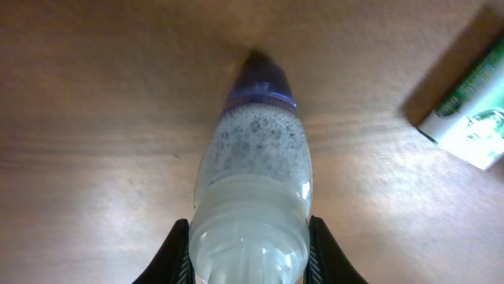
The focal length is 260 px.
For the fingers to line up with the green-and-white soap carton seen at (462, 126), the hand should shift 14.4 centimeters right.
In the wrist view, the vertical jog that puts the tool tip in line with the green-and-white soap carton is 0.6 centimeters up.
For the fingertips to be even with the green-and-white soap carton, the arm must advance 9.0 centimeters.
